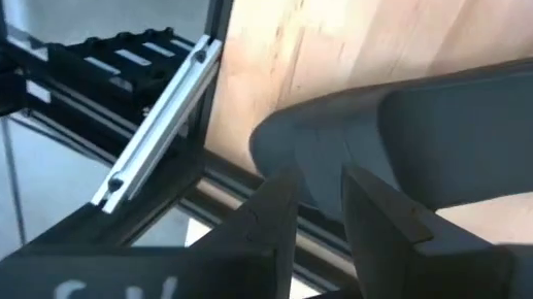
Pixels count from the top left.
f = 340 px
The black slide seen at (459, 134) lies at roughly 20.1 cm from the camera.
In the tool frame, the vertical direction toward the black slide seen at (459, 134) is down.
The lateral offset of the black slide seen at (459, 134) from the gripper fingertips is 9.1 cm right.
